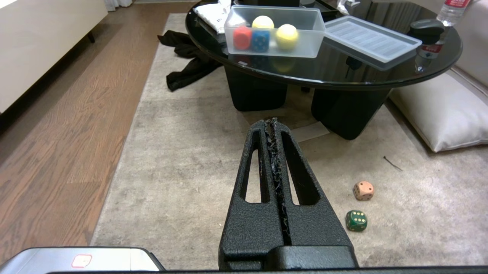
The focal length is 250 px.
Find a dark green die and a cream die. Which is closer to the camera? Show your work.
Dark green die: pixel (356, 221), depth ≈ 71.6 cm
Cream die: pixel (363, 191), depth ≈ 79.7 cm
Comparison: 71.6 < 79.7
Answer: dark green die
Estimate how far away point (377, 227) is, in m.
0.755
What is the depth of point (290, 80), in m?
0.588
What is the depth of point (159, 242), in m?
0.717
